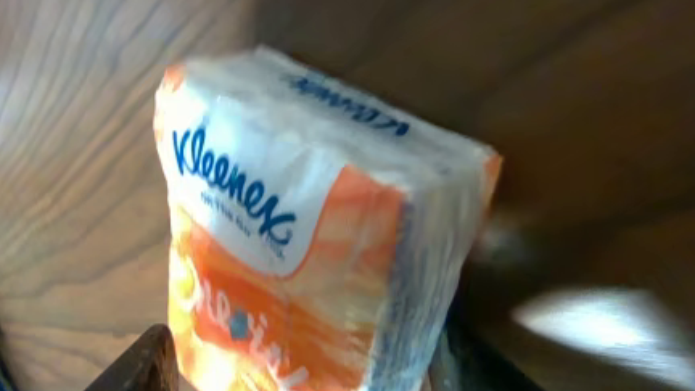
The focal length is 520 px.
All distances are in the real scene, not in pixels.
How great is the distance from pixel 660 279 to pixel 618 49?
0.106 feet

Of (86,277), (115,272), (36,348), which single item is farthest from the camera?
(36,348)

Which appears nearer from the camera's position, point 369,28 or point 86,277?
point 369,28

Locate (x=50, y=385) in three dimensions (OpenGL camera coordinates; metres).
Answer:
(-0.188, -0.120, -0.315)

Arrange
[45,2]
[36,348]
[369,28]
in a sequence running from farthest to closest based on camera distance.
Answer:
[36,348] > [45,2] > [369,28]

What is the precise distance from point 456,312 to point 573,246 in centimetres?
2.7

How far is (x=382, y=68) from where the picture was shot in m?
0.092

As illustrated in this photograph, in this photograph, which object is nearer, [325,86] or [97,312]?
[325,86]

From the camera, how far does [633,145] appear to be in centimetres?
7.3

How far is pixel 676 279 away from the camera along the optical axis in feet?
0.251

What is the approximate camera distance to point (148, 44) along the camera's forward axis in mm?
131

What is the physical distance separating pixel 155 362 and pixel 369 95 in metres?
0.057

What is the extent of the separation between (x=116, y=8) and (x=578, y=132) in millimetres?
120

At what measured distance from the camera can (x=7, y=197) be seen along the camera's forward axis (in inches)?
9.80

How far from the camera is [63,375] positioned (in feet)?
0.943

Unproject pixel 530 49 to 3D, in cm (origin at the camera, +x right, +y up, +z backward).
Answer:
(2.6, 2.1, -7.7)

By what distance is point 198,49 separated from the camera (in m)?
0.120

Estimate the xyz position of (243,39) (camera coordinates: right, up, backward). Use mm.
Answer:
(-22, 34, -110)

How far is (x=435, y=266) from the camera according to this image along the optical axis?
7.7 cm

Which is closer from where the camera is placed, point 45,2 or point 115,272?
point 45,2

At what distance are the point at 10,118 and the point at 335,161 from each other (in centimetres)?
20.5

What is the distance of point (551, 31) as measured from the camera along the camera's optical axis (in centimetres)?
7.4

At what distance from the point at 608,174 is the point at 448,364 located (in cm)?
3.6
